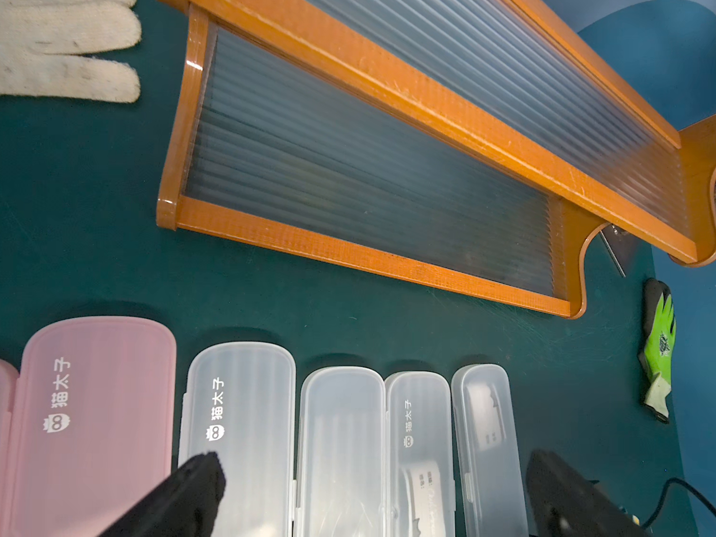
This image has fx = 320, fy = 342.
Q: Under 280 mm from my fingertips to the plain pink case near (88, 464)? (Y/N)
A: Y
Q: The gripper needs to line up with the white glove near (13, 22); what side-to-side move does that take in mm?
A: left by 227
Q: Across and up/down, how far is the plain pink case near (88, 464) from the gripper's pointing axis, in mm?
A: left by 163, then down by 82
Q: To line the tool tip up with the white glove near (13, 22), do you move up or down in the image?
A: up
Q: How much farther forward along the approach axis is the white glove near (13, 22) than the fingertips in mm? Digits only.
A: 185
